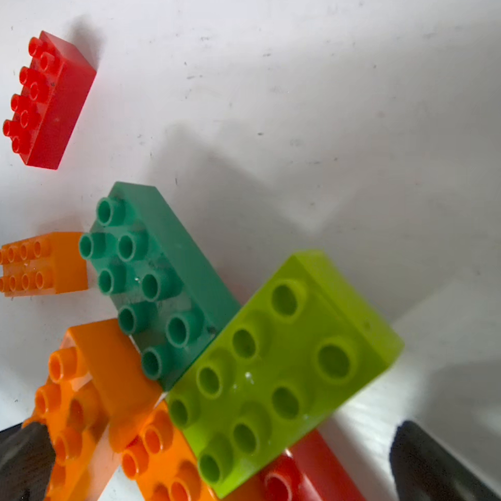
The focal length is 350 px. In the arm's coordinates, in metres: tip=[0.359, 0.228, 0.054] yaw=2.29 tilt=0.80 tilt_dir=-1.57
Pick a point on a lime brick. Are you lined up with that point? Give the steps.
Lime brick: at (281, 370)
Spot straight below the gripper: (222, 440)
Gap right in the picture ~ 0.017 m
Gap up in the picture ~ 0.021 m
Picture right, in the arm's axes = (cos(yaw), sin(yaw)) = (cos(2.29), sin(2.29)) = (-0.659, 0.752)
Picture up, in the arm's axes = (-sin(yaw), cos(yaw)) = (-0.752, -0.659)
Move = gap right * picture right + gap up * picture up = 0.017 * (-0.659, 0.752) + 0.021 * (-0.752, -0.659) = (-0.027, -0.001) m
Goal = tip + move = (0.359, 0.228) + (-0.027, -0.001) = (0.332, 0.227) m
Distance to move = sqrt((-0.027)**2 + (-0.001)**2) = 0.027 m
Lined up (within 0.02 m)? 0.027 >= 0.02, so no
